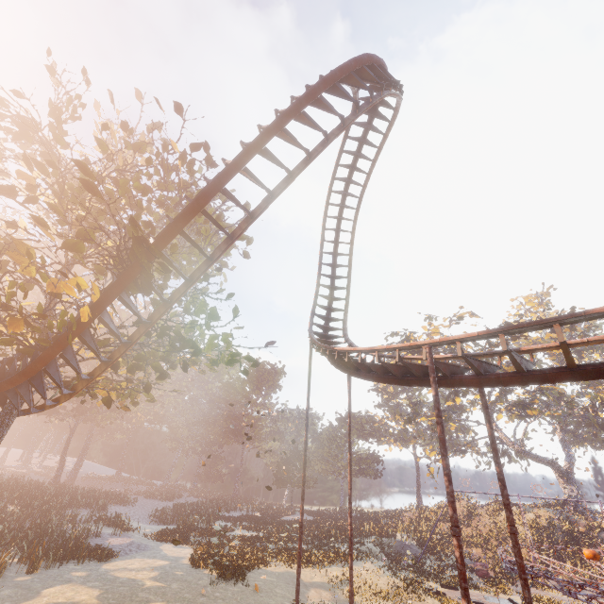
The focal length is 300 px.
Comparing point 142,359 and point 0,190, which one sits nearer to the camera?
point 0,190

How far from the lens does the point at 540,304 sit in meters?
50.6

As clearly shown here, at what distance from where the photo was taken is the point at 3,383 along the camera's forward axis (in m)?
10.1

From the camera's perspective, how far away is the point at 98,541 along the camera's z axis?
22984mm

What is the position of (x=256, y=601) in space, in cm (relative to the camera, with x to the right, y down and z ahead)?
(-227, 1487, 1498)

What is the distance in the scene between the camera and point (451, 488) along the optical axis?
21.1 ft

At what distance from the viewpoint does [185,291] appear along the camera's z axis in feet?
30.7

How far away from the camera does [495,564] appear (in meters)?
28.3

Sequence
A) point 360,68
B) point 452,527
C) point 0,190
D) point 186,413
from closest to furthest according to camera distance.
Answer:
point 452,527
point 0,190
point 360,68
point 186,413

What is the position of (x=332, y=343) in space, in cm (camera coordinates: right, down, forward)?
(179, 245, 1759)

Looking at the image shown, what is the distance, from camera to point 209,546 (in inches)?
880

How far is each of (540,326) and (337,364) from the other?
9.12 metres

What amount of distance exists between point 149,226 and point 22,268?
4376 millimetres

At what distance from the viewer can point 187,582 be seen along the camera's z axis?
1622 centimetres

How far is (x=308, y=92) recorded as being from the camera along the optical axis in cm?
953

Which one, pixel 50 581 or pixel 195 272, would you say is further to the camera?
pixel 50 581

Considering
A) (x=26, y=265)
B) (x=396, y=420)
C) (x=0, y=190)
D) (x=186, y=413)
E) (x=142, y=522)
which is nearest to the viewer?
(x=26, y=265)

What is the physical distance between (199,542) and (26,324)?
24666mm

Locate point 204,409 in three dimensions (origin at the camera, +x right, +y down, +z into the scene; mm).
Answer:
(-22762, 24961, 70375)

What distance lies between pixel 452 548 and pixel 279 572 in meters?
24.9

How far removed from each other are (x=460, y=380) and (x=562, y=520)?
38603 millimetres

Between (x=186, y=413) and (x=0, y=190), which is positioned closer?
(x=0, y=190)

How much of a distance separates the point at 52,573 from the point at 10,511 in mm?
13029
